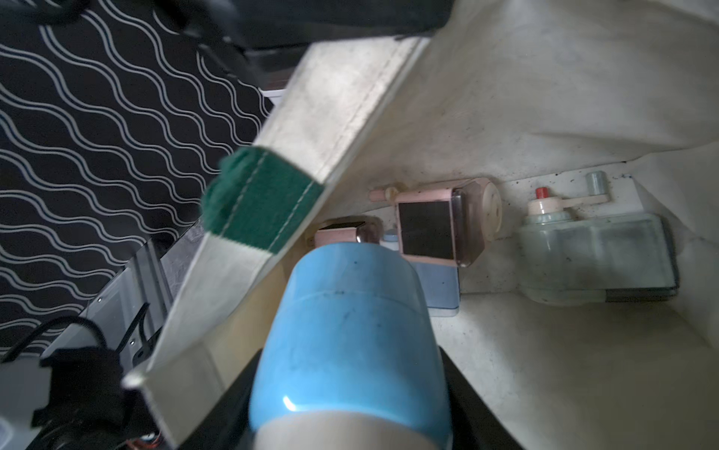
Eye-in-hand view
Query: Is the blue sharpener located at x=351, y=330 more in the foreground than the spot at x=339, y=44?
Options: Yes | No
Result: Yes
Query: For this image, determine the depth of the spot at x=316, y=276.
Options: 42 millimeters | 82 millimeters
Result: 82 millimeters
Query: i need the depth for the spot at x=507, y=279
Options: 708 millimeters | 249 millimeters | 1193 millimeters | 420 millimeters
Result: 249 millimeters
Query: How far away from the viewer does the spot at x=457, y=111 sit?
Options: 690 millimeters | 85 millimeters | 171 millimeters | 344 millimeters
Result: 171 millimeters
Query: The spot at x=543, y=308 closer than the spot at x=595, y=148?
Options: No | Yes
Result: No
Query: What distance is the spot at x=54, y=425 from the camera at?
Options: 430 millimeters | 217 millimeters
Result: 217 millimeters
